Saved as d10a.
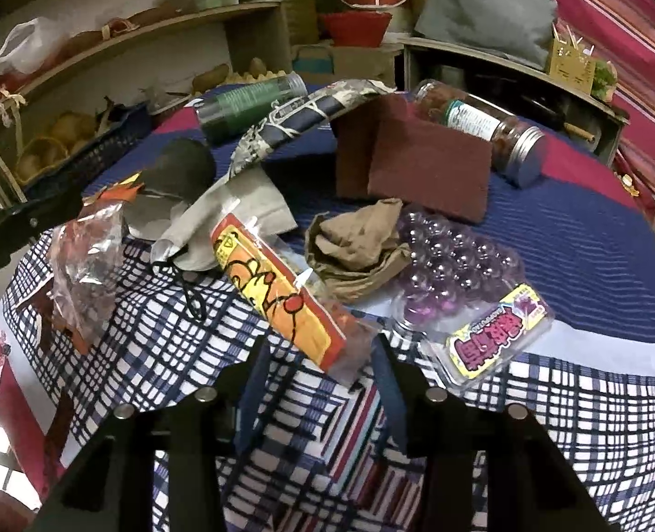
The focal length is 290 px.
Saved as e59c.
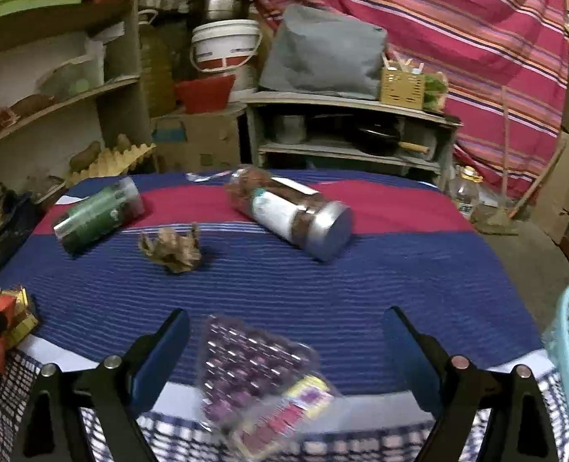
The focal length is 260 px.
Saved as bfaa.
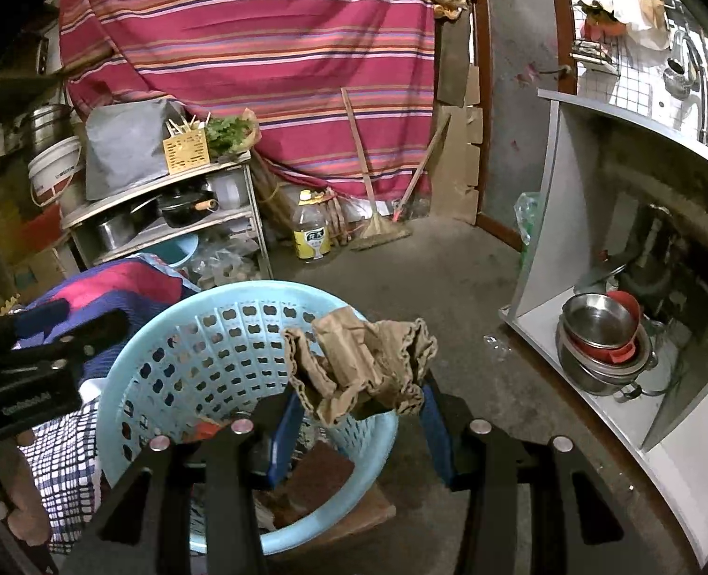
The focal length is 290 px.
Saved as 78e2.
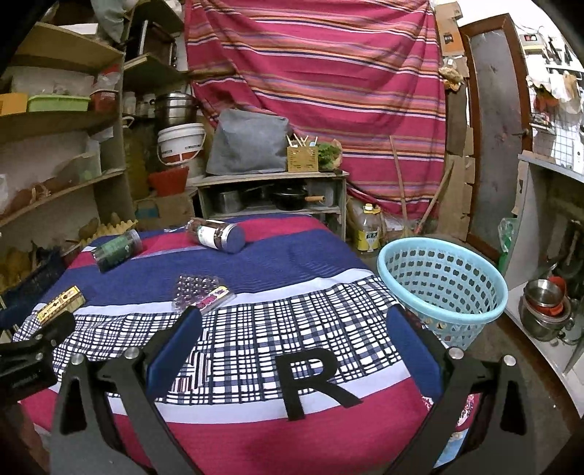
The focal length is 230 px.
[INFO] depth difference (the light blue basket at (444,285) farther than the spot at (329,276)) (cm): 6.6
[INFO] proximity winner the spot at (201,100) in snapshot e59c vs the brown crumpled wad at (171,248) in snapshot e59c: brown crumpled wad at (171,248) in snapshot e59c
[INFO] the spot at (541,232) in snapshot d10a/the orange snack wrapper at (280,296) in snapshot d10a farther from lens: spot at (541,232) in snapshot d10a
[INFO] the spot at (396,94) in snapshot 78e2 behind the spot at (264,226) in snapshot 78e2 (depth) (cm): 70.4
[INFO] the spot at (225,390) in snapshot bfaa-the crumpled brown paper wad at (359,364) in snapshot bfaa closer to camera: crumpled brown paper wad at (359,364) in snapshot bfaa
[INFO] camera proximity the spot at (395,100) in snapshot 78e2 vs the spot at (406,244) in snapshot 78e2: spot at (406,244) in snapshot 78e2
